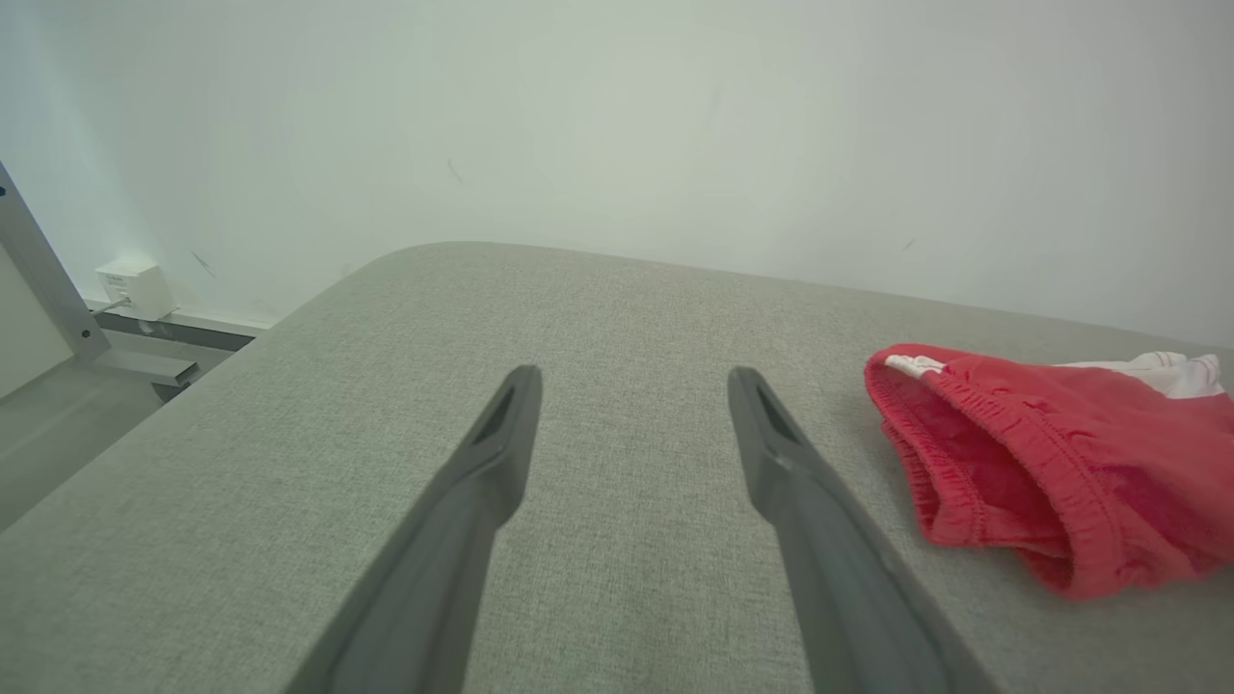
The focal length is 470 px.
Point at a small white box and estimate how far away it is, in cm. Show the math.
Position in the image: (135, 285)
Opposite edges: (123, 257), (149, 319)
Size in the image = √((149 − 123)² + (319 − 257)²) = 67 px
True size ≈ 11.5 cm
Depth = focal length × true size ÷ size in the image = 470 × 11.5 ÷ 67 = 80.7 cm
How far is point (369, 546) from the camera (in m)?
0.191
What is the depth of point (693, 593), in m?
0.182
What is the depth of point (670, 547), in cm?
19.6
